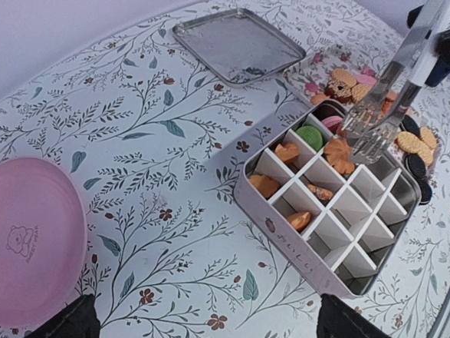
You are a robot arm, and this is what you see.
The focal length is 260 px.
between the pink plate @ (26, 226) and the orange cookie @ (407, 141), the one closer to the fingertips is the pink plate.
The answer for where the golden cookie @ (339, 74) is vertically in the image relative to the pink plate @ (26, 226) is up.
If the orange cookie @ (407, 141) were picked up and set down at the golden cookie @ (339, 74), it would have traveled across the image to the left.
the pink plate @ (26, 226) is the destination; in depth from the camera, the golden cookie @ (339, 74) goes closer
